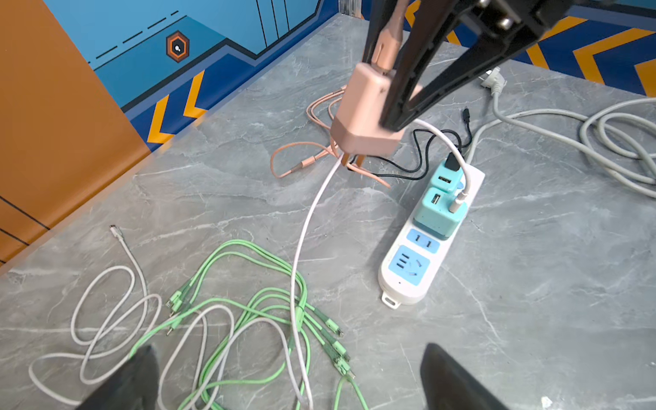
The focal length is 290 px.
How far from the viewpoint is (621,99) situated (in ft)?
1.603

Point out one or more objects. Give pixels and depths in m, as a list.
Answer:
- power strip [409,270]: 0.327 m

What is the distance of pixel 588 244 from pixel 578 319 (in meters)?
0.089

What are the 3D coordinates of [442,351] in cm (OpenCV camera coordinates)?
(3.4, 4.2, 9.5)

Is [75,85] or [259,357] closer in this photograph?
[259,357]

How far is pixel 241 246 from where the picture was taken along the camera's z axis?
0.378 m

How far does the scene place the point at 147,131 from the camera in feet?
1.600

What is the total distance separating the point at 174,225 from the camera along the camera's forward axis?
400 millimetres

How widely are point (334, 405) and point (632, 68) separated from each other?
675mm

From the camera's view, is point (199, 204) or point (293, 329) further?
point (199, 204)

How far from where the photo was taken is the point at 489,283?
0.347 meters

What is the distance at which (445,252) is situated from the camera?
33.8 centimetres

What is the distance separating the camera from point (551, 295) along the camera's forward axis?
0.339 m

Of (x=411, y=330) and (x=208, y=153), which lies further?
(x=208, y=153)

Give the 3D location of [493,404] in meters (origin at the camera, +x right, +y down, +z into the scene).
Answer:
(0.039, 0.044, 0.076)

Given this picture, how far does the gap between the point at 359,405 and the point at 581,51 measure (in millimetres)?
652

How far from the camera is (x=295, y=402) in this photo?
0.288 meters

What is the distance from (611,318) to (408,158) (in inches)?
10.36
